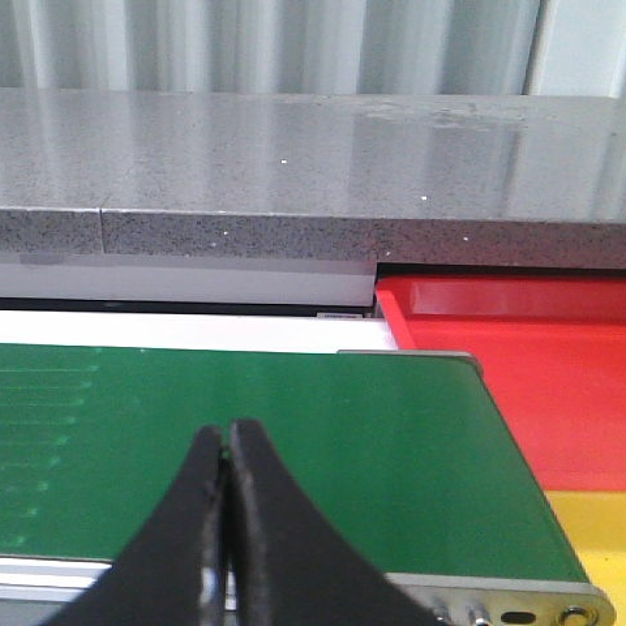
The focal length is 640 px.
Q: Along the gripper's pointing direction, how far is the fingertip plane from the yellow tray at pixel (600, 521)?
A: Close to 16.4 cm.
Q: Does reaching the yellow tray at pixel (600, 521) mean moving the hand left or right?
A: Right, as far as I can tell.
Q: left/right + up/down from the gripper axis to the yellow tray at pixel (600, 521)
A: The gripper should go 18.3 cm right and 14.4 cm down.
